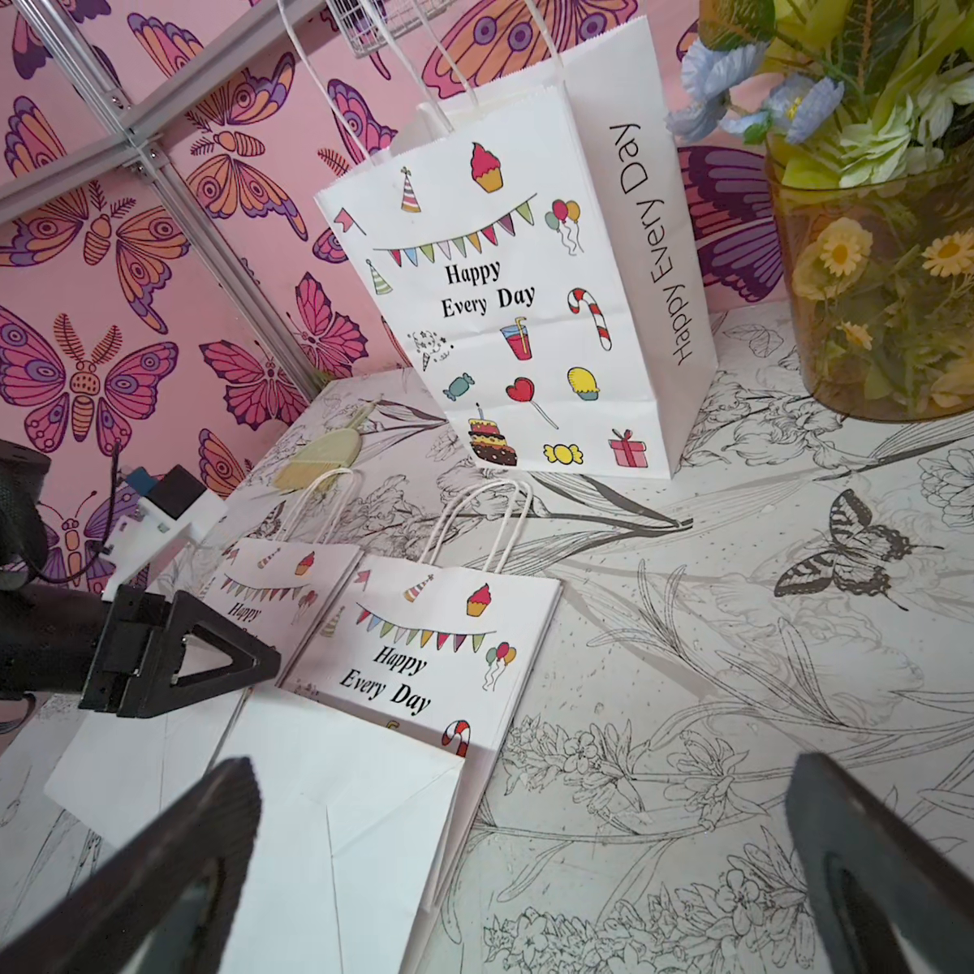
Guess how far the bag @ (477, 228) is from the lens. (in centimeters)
Roughly 36.6 centimeters.
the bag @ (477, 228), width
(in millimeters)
Roughly 246 millimeters.
